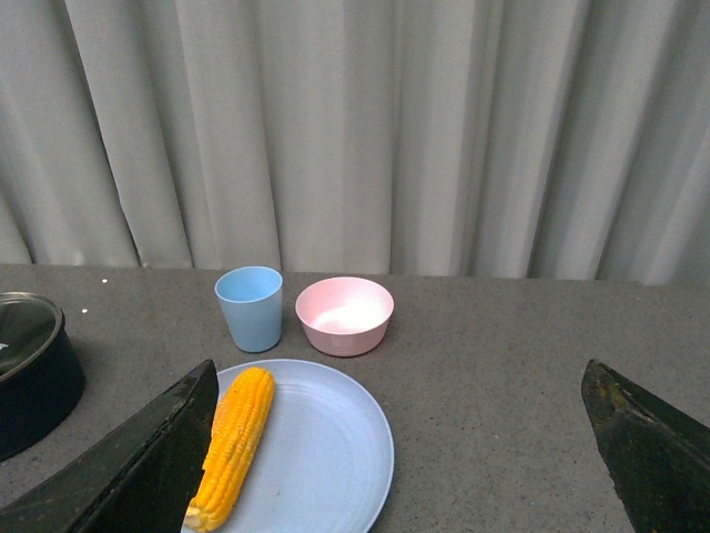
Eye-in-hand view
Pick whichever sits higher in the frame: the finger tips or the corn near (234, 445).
the finger tips
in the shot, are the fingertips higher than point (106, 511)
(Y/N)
Y
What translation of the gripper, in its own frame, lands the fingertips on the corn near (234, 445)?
left: 10.9 cm, down: 23.7 cm and forward: 16.7 cm
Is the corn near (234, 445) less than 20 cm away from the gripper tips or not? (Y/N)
N
